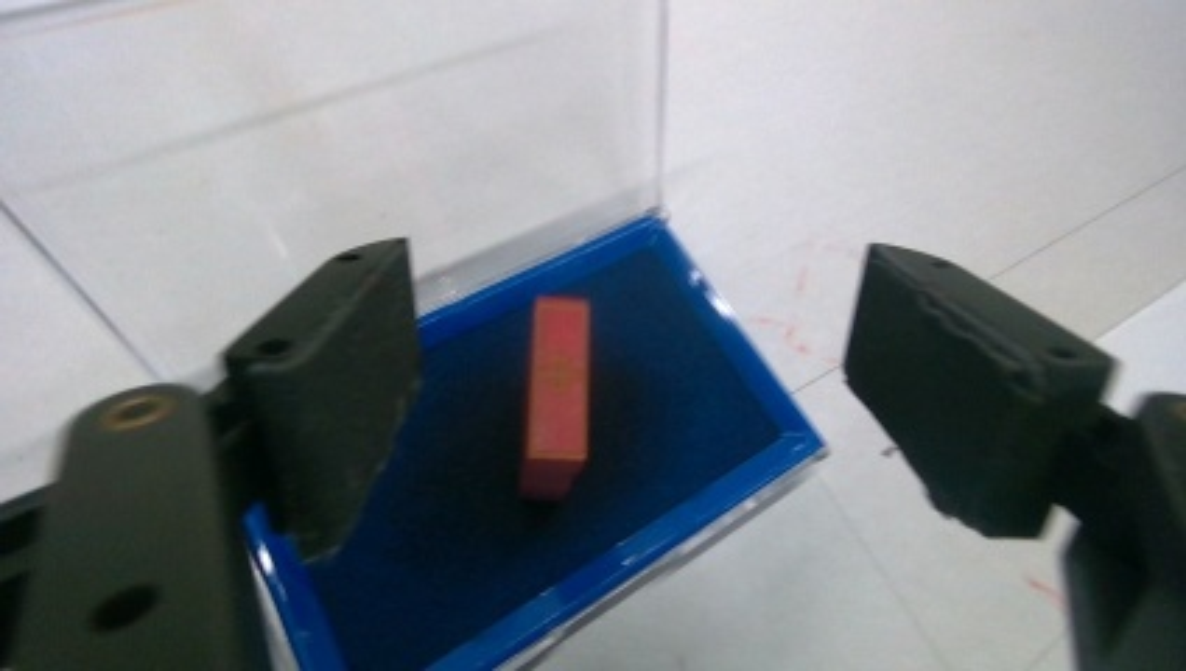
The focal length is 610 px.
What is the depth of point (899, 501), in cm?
17.4
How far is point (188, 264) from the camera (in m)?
0.172
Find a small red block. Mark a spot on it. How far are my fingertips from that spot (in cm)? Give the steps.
Where the fingertips would meet: at (620, 309), depth ~ 10.8 cm
Small red block: at (558, 395), depth ~ 11.6 cm
Ahead = object depth - fingertip depth = 11.6 - 10.8 = 0.8 cm
Right of the fingertips ~ -1.1 cm
Down from the fingertips ~ 1.6 cm
Straight-line distance = sqrt(ahead**2 + right**2 + down**2) = sqrt(0.8**2 + (-1.1)**2 + 1.6**2) = 2.1 cm
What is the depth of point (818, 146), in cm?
22.9
